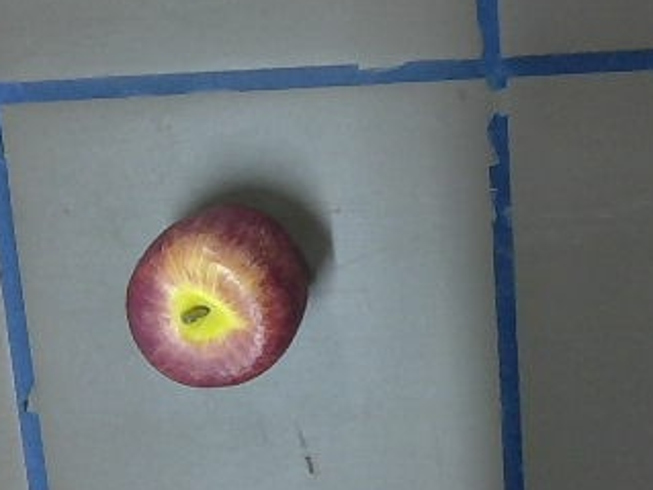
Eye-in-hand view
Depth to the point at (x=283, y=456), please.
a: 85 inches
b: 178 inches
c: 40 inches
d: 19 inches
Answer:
d
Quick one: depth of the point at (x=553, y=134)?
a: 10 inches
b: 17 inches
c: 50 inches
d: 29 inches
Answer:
b
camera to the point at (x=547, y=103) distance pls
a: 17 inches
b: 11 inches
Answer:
a
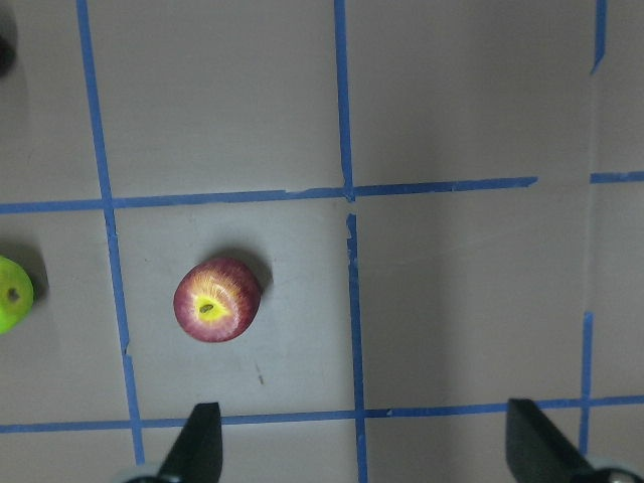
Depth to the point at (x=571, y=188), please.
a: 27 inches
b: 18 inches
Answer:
b
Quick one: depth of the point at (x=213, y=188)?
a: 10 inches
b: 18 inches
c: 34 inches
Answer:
b
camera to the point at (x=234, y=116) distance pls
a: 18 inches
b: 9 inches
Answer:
a
